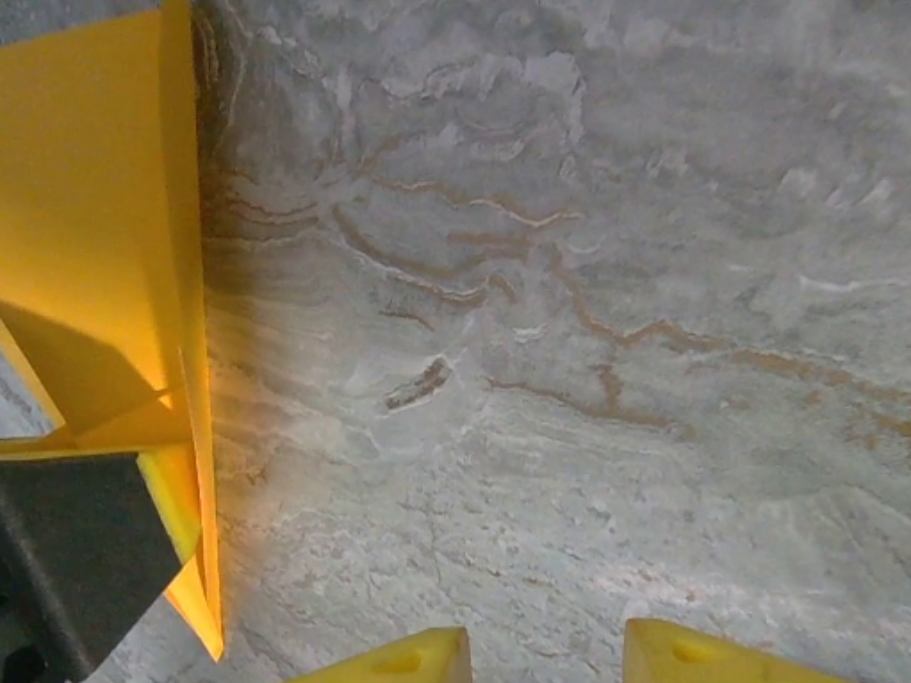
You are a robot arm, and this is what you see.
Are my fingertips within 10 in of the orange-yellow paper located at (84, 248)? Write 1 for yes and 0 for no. 1
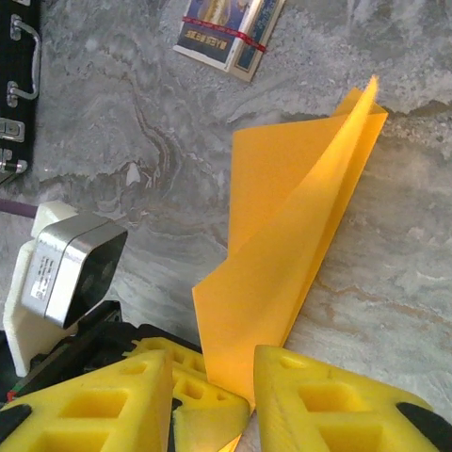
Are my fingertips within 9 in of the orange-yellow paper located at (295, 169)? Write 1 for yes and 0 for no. 1
